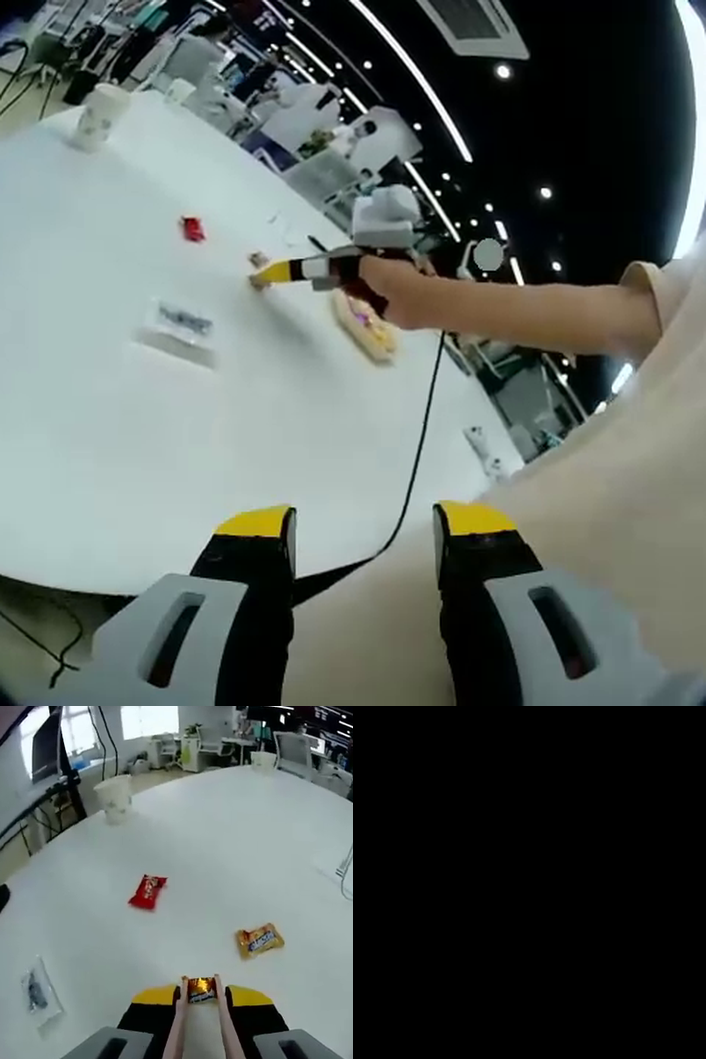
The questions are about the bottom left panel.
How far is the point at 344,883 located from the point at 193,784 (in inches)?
17.11

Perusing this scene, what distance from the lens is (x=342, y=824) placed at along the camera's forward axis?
303 mm

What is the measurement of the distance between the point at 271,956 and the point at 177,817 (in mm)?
280

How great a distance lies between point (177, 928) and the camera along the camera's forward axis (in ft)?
0.579

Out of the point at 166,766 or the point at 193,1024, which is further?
the point at 166,766

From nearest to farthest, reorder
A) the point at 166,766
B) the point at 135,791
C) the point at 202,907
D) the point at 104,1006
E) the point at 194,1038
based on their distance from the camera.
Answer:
the point at 194,1038 < the point at 104,1006 < the point at 202,907 < the point at 135,791 < the point at 166,766

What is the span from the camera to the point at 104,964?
0.158m

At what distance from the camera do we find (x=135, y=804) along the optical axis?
407 mm

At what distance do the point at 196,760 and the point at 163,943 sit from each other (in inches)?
148.05

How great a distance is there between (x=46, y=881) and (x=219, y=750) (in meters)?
3.366

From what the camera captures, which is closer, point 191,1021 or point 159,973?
point 191,1021

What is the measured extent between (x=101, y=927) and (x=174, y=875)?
0.105m

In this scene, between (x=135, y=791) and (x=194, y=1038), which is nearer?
(x=194, y=1038)

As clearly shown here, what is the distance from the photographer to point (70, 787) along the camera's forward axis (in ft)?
1.610

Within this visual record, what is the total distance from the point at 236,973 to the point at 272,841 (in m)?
0.210

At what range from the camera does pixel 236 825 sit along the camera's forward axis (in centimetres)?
29.3

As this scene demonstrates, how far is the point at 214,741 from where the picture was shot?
253.3 cm

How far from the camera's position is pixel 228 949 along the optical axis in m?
0.155

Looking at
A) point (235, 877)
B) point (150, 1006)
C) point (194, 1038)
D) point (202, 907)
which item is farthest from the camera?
point (235, 877)

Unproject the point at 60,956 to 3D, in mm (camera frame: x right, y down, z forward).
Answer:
(-133, 78, 168)

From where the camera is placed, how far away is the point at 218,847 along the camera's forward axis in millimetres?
254

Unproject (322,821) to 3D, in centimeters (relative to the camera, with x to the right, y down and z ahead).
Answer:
(31.4, -14.8, 30.5)

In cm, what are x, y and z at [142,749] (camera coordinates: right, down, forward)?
(-99.0, -340.1, 382.5)
